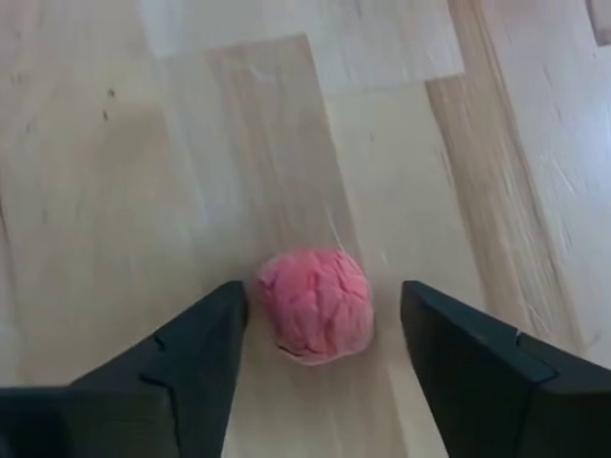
| closer to viewer the point at column 474, row 110 vs the point at column 447, row 300 | the point at column 447, row 300 |
| foreground pick, the point at column 71, row 389 vs the point at column 595, row 60 | the point at column 71, row 389 |
| nearest to cam (the point at column 500, row 57|the point at column 36, row 274) | the point at column 36, row 274 |
| the point at column 447, row 300 to the point at column 36, row 274 straight line | 101 millimetres |
| the point at column 415, row 197 distance to camera | 117 millimetres |
